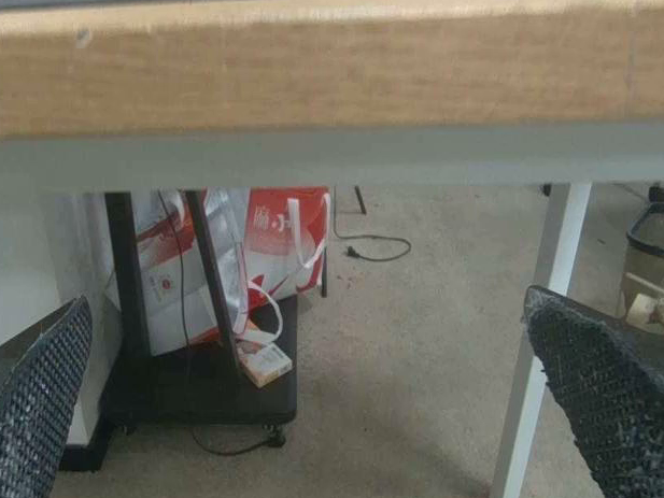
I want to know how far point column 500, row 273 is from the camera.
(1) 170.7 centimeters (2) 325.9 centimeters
(1) 170.7 centimeters
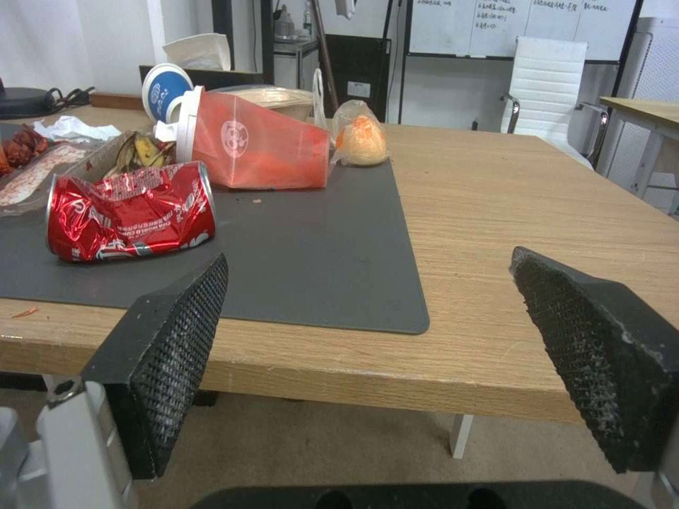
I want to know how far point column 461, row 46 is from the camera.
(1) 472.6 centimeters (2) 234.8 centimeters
(2) 234.8 centimeters
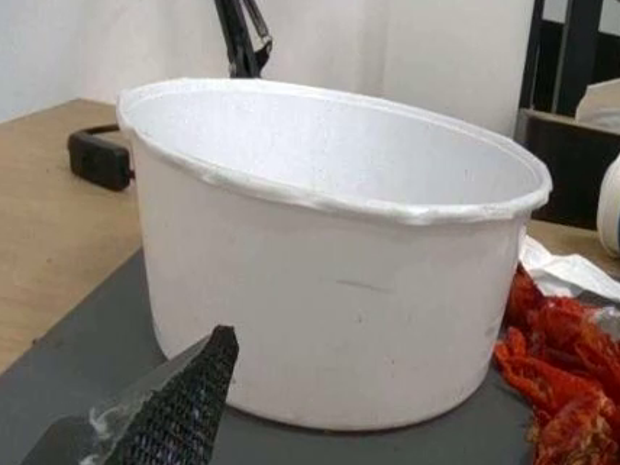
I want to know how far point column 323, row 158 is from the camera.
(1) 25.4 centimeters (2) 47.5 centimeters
(2) 47.5 centimeters
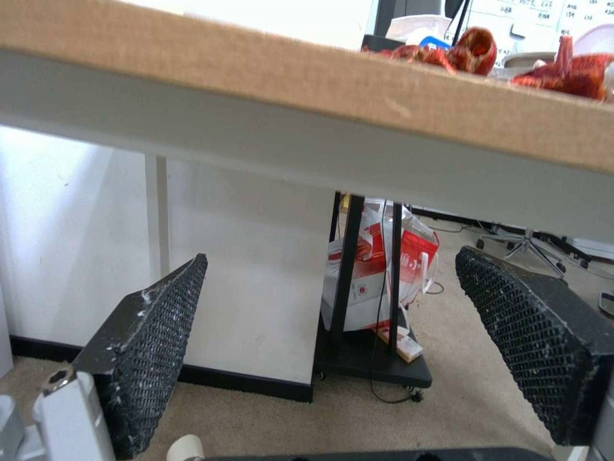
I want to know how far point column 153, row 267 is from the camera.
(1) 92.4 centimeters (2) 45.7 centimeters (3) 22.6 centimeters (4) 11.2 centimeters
(1) 92.4 centimeters
